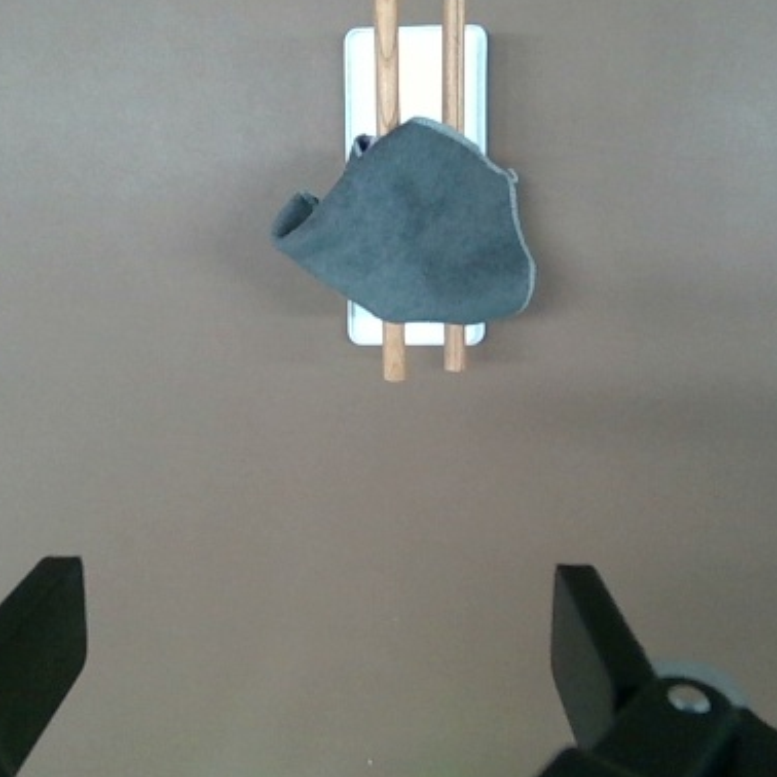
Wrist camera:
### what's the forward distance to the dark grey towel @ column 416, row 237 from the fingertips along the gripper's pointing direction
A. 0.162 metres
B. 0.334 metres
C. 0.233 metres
B. 0.334 metres

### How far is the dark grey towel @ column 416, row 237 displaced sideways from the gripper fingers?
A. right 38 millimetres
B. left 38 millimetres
A. right 38 millimetres

